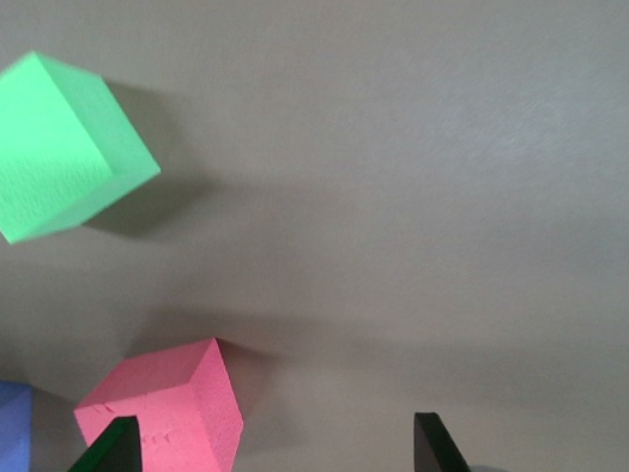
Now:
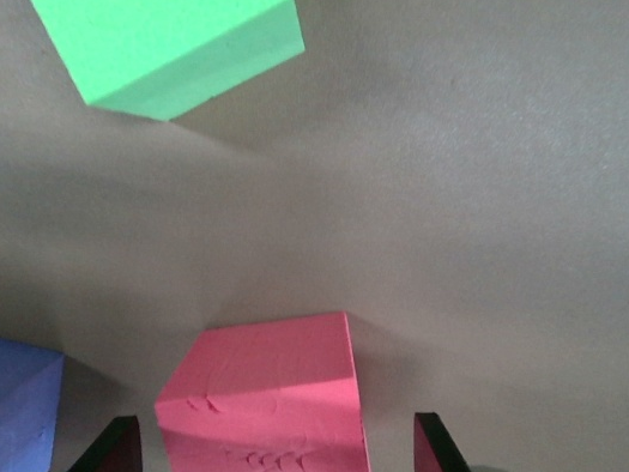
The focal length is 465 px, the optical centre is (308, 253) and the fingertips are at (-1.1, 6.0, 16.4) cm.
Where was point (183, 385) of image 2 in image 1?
[94, 397]
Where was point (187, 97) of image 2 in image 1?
[84, 214]
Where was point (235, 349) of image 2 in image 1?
[135, 370]
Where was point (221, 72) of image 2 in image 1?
[99, 200]
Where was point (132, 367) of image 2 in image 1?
[78, 389]
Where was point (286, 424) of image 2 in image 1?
[154, 415]
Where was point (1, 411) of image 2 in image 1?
out of view
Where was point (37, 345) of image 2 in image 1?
[12, 381]
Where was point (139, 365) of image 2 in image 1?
[82, 388]
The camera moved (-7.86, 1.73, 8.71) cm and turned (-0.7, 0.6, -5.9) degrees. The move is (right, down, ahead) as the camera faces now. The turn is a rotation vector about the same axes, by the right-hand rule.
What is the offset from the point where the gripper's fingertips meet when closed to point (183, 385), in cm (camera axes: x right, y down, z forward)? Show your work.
Match in image 1: (94, 397)
Lens distortion: small
Corrected for the turn = (94, 397) rotated by (0.7, -0.6, 5.9) degrees = (75, 369)
Shift in x = 75 - 183 = -108 px
Pixels from centre = 75 - 308 = -233 px
Depth = (focal length · move right - pixels from centre · move ahead) / shift = (465 · (-7.86) - (-233) · 8.71) / (-108) = (-3654.9 - (-2029.43)) / (-108) = -1625.47 / (-108) = 15.1 cm
Right of the camera = (x - centre x) · depth / focal length = (183 - 308) · 15.1 / 465 = -4.1 cm
Down from the camera = (y - centre y) · depth / focal length = (385 - 253) · 15.1 / 465 = 4.3 cm
From the fingertips = (right, down, depth) - fingertips = (-4.1, 4.3, 15.1) - (-1.1, 6.0, 16.4) = (-3.0, -1.7, -1.3) cm
If I closed now, would that point be between the fingertips? no
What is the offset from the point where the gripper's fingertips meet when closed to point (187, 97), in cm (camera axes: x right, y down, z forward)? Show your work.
Match in image 1: (84, 214)
Lens distortion: small
Corrected for the turn = (84, 214) rotated by (0.7, -0.6, 5.9) degrees = (83, 185)
Shift in x = 83 - 187 = -104 px
Pixels from centre = 83 - 308 = -225 px
Depth = (focal length · move right - pixels from centre · move ahead) / shift = (465 · (-7.86) - (-225) · 8.71) / (-104) = (-3654.9 - (-1959.75)) / (-104) = -1695.15 / (-104) = 16.3 cm
Right of the camera = (x - centre x) · depth / focal length = (187 - 308) · 16.3 / 465 = -4.2 cm
Down from the camera = (y - centre y) · depth / focal length = (97 - 253) · 16.3 / 465 = -5.5 cm
From the fingertips = (right, down, depth) - fingertips = (-4.2, -5.5, 16.3) - (-1.1, 6.0, 16.4) = (-3.1, -11.5, -0.1) cm
If I closed now, would that point be between the fingertips? no
